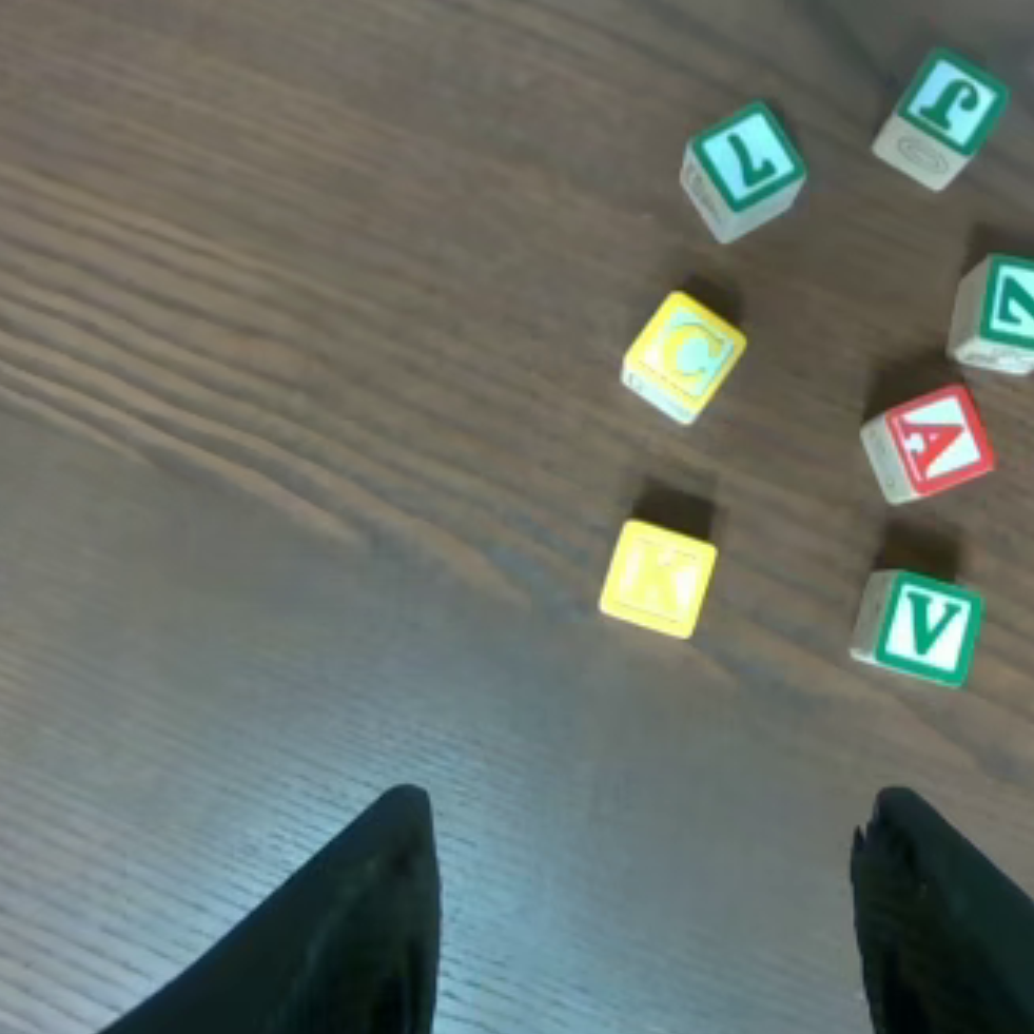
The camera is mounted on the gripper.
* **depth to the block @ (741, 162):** 33.5 cm
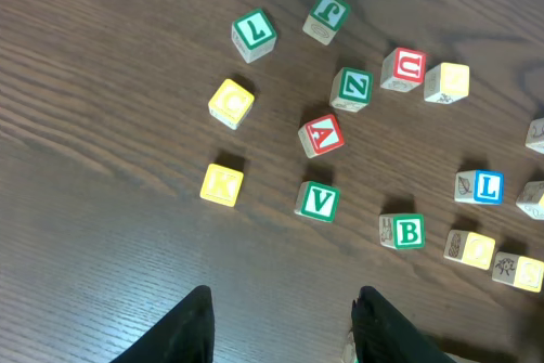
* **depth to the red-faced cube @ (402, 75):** 32.8 cm
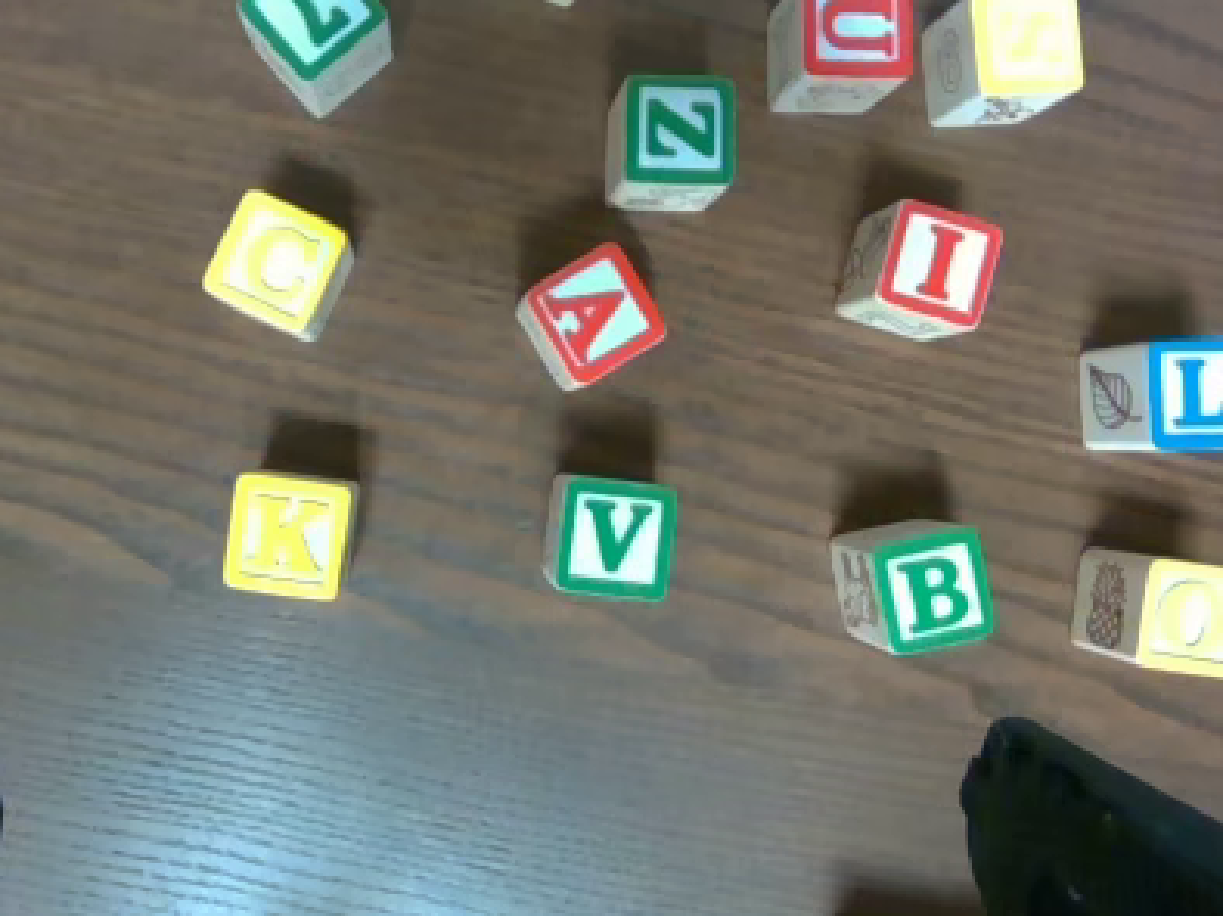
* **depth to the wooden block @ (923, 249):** 27.2 cm
